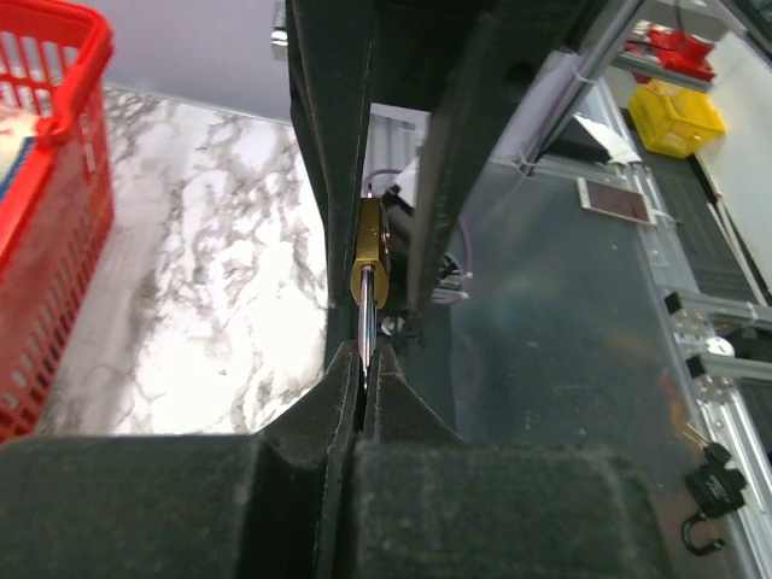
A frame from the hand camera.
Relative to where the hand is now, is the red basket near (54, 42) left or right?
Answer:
Left
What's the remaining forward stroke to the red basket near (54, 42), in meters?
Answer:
0.345 meters
